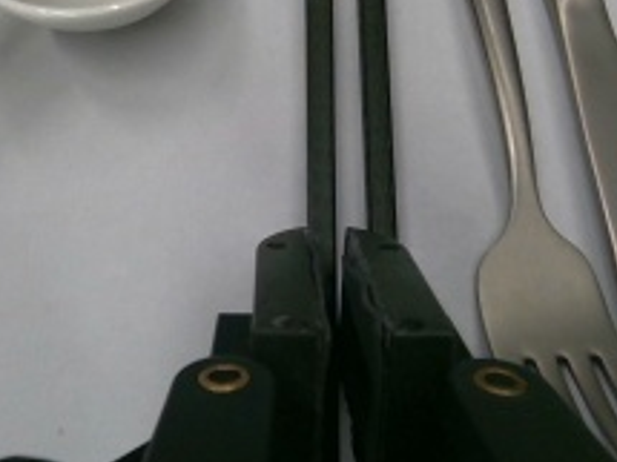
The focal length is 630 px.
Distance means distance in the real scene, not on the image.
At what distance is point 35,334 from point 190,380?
0.057 m

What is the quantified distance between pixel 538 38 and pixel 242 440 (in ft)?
0.376

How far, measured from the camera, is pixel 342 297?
0.092 metres

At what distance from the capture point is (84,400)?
0.346ft

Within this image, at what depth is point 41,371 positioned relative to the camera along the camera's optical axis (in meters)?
0.107

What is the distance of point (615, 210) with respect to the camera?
0.394 ft

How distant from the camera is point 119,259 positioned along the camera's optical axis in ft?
0.376

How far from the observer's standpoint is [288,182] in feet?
0.401

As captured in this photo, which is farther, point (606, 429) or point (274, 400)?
point (606, 429)

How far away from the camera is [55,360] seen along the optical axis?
107 millimetres

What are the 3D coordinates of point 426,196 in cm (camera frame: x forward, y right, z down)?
(12.3, 2.2, -0.7)

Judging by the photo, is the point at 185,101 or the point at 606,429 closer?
the point at 606,429

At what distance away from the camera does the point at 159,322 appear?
0.364 ft

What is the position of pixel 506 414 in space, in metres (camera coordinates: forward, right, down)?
(0.063, 0.019, 0.018)

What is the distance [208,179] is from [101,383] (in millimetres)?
43

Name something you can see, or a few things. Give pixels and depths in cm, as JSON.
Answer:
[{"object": "black chopsticks", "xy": [319, 90], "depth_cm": 12.9}, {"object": "fork", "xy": [517, 219], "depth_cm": 12.1}]

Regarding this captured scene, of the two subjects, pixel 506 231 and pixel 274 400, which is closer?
pixel 274 400
